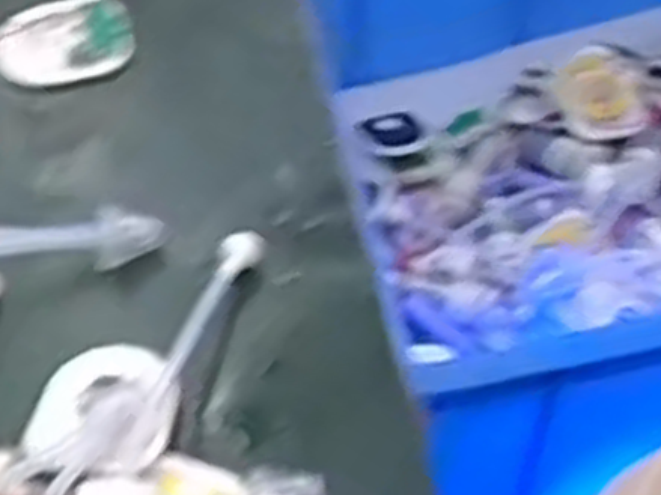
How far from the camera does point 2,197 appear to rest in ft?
1.667

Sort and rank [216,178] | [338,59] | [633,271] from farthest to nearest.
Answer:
[338,59] → [633,271] → [216,178]

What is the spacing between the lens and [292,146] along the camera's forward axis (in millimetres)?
532

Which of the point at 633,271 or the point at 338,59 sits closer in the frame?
the point at 633,271

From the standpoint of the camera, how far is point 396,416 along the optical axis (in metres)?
0.458

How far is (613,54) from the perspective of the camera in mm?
882

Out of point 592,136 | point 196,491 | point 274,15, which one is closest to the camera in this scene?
point 196,491

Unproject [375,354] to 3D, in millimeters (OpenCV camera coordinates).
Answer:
(18, 42, 469)

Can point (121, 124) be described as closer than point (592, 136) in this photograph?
Yes

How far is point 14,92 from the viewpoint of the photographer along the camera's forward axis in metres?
0.538

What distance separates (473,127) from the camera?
0.874 meters

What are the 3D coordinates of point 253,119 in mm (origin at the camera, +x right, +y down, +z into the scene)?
(-34, -57, 541)

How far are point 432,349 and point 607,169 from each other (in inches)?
6.26

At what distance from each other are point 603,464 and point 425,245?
18.7 centimetres

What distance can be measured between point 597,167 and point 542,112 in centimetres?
10.5

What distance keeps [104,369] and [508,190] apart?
0.429 metres

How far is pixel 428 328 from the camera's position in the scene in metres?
0.744

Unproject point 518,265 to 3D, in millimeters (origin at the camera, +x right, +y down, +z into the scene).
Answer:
(117, 11, 751)

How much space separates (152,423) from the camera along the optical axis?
42.4 cm

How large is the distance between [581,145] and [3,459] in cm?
51.3

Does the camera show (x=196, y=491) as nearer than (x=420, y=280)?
Yes

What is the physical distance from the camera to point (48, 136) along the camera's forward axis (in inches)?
20.67

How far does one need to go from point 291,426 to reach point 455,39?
21.98 inches
